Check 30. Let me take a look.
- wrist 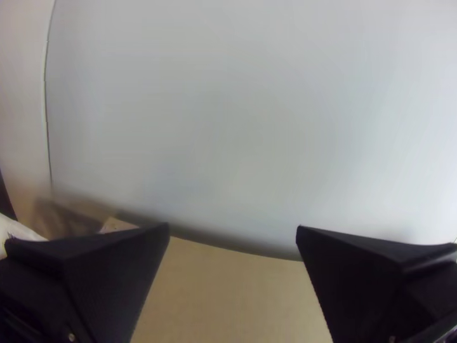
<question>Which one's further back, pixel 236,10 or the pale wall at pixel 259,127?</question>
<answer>pale wall at pixel 259,127</answer>
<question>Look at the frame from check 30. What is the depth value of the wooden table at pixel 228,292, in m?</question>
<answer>0.412</answer>
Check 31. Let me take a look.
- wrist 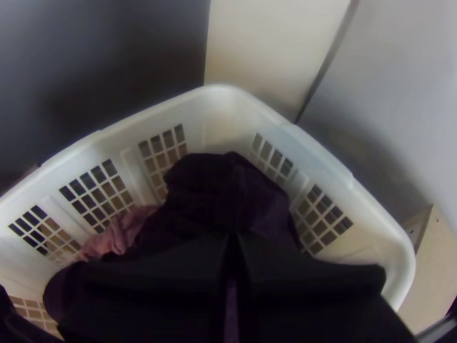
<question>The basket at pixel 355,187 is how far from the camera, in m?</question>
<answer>0.254</answer>
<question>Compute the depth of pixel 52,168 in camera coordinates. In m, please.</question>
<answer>0.241</answer>
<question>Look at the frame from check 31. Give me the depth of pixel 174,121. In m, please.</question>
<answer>0.357</answer>
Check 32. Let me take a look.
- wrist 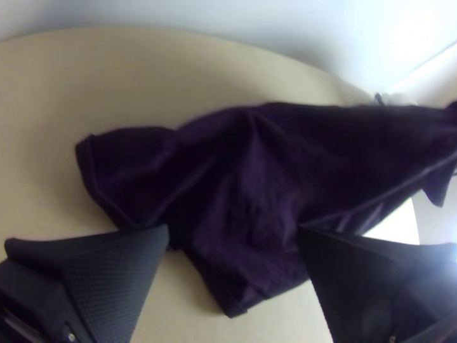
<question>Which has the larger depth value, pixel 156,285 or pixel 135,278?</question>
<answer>pixel 156,285</answer>
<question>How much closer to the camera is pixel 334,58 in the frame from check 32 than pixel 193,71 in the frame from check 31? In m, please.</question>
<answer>0.343</answer>
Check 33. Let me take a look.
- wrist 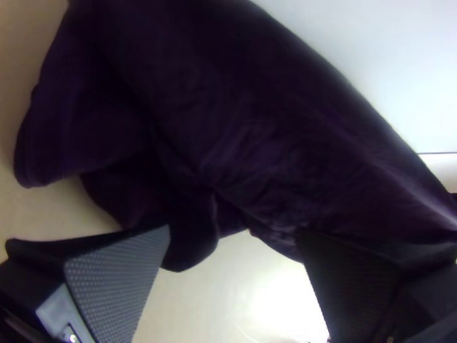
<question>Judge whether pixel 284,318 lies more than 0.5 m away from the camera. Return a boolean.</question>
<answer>false</answer>
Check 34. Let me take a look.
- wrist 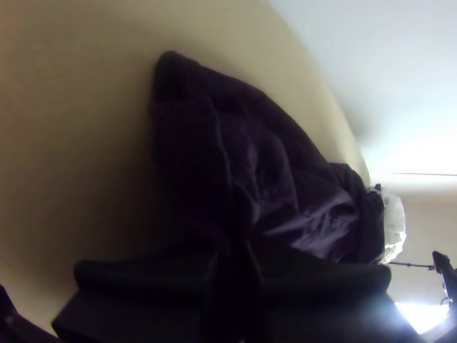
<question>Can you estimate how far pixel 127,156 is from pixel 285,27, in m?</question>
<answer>0.284</answer>
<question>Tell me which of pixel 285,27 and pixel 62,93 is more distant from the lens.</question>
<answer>pixel 285,27</answer>
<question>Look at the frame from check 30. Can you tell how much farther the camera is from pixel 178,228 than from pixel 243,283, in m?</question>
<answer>0.203</answer>
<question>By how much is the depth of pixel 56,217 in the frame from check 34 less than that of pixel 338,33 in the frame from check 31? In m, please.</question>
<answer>0.300</answer>
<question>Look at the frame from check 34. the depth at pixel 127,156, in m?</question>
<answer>0.117</answer>
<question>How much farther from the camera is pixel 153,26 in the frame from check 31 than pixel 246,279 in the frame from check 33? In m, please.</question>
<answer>0.419</answer>
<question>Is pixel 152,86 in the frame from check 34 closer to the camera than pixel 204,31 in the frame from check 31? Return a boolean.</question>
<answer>true</answer>
